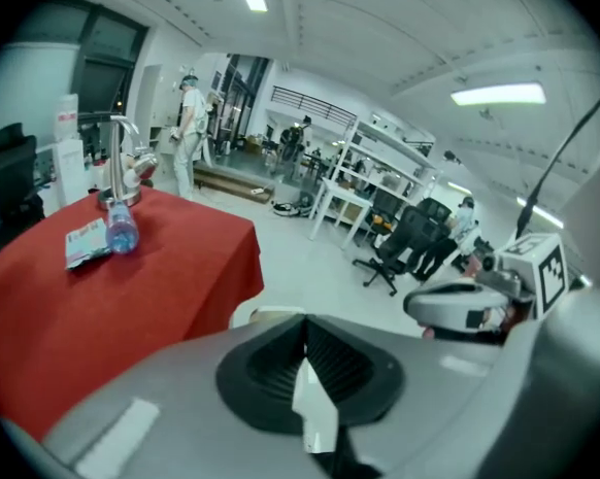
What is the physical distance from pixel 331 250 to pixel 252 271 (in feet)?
5.588

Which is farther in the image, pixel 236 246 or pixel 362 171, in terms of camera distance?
pixel 362 171

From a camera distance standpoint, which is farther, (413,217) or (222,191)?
(222,191)

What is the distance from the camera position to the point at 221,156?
12.369ft

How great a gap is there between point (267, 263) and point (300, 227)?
1.037m

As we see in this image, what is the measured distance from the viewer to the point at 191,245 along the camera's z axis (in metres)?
0.308

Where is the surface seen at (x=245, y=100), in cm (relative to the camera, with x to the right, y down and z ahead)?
(-210.1, -537.7, 462.3)

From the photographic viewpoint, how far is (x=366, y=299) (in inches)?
59.73

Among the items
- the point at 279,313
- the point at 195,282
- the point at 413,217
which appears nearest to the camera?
the point at 195,282

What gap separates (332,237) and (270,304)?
5.290 ft

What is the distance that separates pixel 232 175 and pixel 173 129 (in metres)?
1.357

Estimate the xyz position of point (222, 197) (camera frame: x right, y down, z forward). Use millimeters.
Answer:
(-1271, -691, 2343)

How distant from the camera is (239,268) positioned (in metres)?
0.397

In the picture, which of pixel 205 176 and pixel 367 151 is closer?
pixel 367 151

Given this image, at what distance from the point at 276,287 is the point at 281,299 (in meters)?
0.119

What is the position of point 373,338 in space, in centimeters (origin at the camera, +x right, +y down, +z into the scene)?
(3.7, 5.1, 6.7)

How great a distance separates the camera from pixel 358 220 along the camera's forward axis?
6.618 ft

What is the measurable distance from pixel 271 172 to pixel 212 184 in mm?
1651

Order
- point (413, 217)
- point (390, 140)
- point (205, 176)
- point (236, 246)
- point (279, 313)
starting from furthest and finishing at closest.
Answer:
point (205, 176) > point (390, 140) > point (413, 217) > point (279, 313) > point (236, 246)

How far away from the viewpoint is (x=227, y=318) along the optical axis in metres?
0.373

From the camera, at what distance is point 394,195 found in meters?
2.545

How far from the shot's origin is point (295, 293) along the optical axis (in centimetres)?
131.5

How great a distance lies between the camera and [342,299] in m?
1.425
